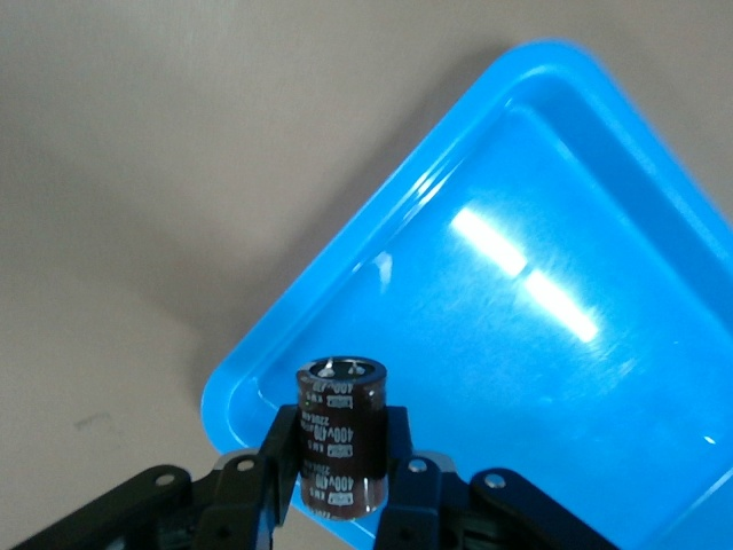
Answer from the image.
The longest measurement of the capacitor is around 51 mm.
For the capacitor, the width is 27 mm.
